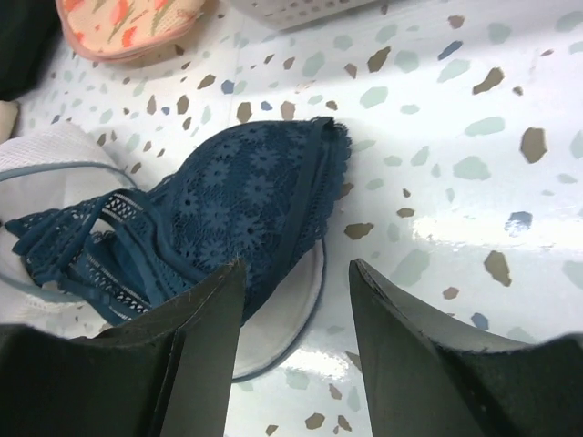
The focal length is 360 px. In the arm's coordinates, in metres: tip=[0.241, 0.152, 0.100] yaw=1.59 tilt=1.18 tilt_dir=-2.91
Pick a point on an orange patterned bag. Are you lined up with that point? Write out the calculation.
Orange patterned bag: pixel (110, 31)
Going straight down, the gripper lands at: (360, 283)
Error right in the image ≈ -0.214 m
Error up in the image ≈ 0.240 m
Image right, in the arm's axes = (cos(yaw), sin(yaw)) = (cos(1.59), sin(1.59)) = (-0.019, 1.000)
Image up, in the arm's axes = (-sin(yaw), cos(yaw)) = (-1.000, -0.019)
Move = error right × image right + error up × image up = -0.214 × (-0.019, 1.000) + 0.240 × (-1.000, -0.019) = (-0.236, -0.219) m
New position = tip + move = (0.241, 0.152) + (-0.236, -0.219) = (0.005, -0.067) m
Distance to move = √((-0.236)² + (-0.219)²) = 0.322 m
Lined up (within 0.02 m)? 0.322 ≥ 0.02, so no
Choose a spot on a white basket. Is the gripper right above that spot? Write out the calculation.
White basket: pixel (280, 14)
Going straight down, the gripper lands at: (360, 283)
Error right in the image ≈ -0.036 m
Error up in the image ≈ 0.189 m
Image right, in the arm's axes = (cos(yaw), sin(yaw)) = (cos(1.59), sin(1.59)) = (-0.019, 1.000)
Image up, in the arm's axes = (-sin(yaw), cos(yaw)) = (-1.000, -0.019)
Move = error right × image right + error up × image up = -0.036 × (-0.019, 1.000) + 0.189 × (-1.000, -0.019) = (-0.188, -0.040) m
New position = tip + move = (0.241, 0.152) + (-0.188, -0.040) = (0.053, 0.112) m
Distance to move = √((-0.188)² + (-0.040)²) = 0.192 m
Lined up (within 0.02 m)? 0.192 ≥ 0.02, so no
